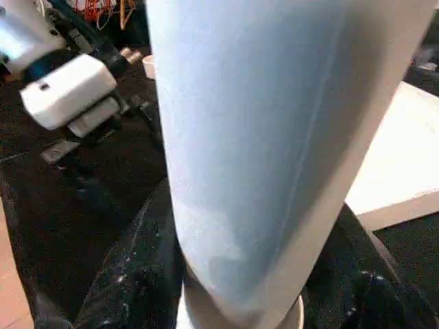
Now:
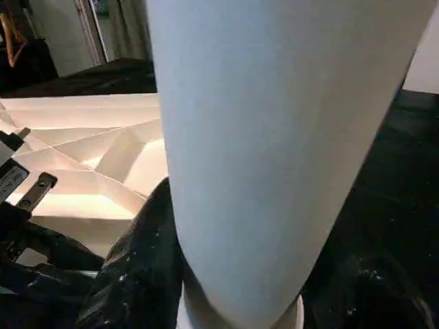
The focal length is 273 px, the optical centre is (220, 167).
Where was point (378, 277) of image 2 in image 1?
on the gripper
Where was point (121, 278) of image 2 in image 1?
on the gripper
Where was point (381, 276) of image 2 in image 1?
on the gripper
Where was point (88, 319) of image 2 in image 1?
on the gripper
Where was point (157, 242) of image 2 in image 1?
on the gripper
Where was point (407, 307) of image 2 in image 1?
on the gripper
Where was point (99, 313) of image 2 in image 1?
on the gripper
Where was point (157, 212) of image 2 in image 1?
on the gripper
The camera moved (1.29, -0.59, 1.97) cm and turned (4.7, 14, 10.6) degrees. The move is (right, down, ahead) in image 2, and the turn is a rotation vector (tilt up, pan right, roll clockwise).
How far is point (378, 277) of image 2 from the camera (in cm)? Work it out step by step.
Same point in image 1: it moves with the camera, so can't triangulate
Depth by eye ≈ 5.8 cm
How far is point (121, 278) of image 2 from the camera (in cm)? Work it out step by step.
Same point in image 1: it moves with the camera, so can't triangulate
Depth by eye ≈ 5.6 cm
